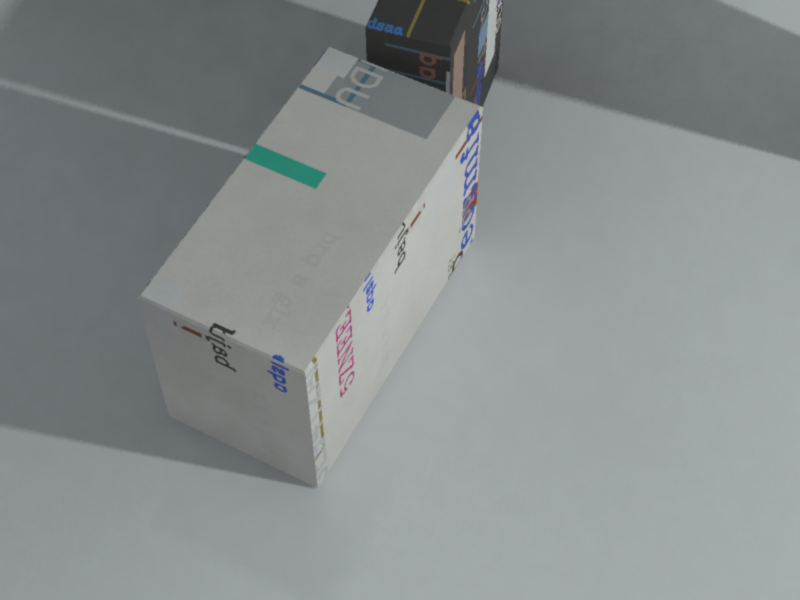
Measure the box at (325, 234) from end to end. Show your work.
Actual size ≈ 14.2 cm
Endpoints: (203, 432), (420, 83)
Apparent size = √((420 - 203)² + (432 - 83)²) = 411 px
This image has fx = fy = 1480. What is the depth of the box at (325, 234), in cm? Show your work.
Distance = focal length × actual size / apparent size = 1480 × 14.2 / 411 = 51.1 cm
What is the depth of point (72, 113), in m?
0.603
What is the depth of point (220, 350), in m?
0.461
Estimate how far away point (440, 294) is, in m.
0.552
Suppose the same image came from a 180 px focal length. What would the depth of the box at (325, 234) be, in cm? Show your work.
Distance = focal length × actual size / apparent size = 180 × 14.2 / 411 = 6.2 cm
